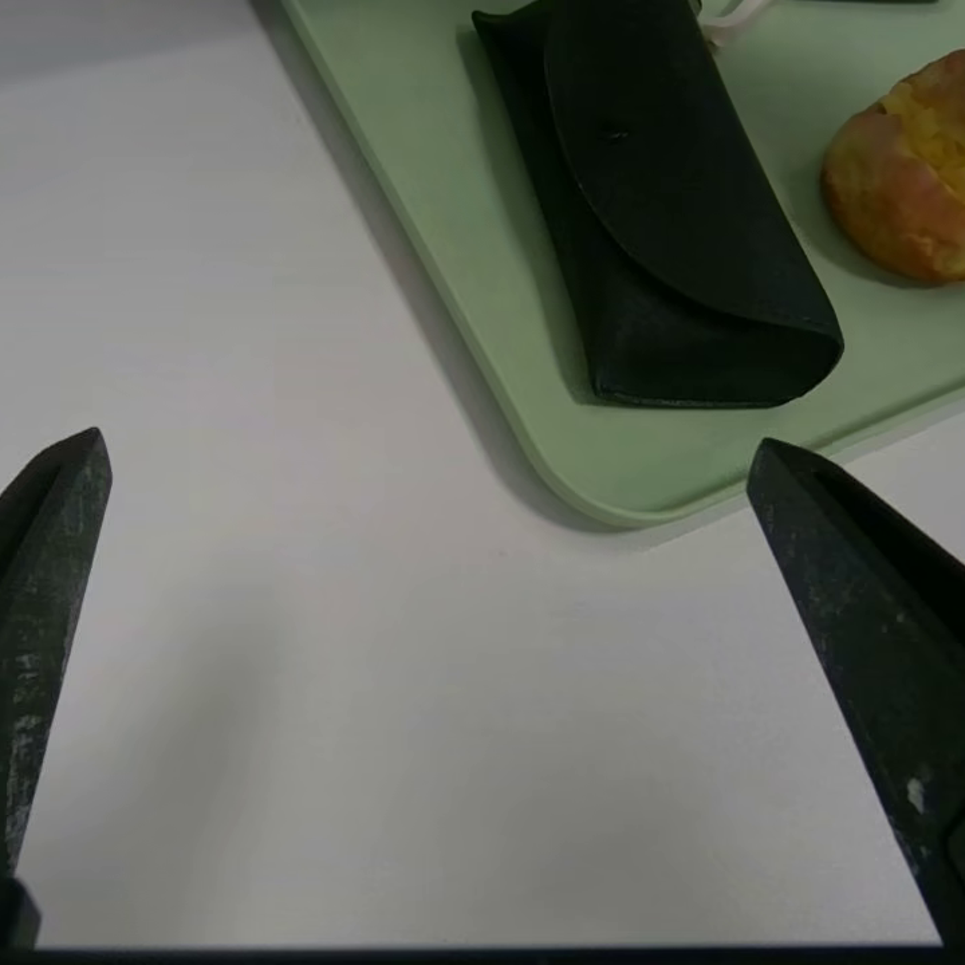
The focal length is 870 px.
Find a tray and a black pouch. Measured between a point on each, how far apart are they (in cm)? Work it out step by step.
Tray: pixel (644, 464), depth ≈ 26.3 cm
Black pouch: pixel (702, 310), depth ≈ 24.9 cm
Gap across the image ≈ 4.6 cm
Depth gap = 26.3 - 24.9 = 1.4 cm
Distance = √(gap across the image² + depth gap²) = √(4.6² + 1.4²) = 4.8 cm
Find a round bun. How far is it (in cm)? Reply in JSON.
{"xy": [953, 169], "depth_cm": 27.6}
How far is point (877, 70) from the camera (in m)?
0.35
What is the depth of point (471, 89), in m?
0.31
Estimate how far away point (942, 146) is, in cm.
27.7
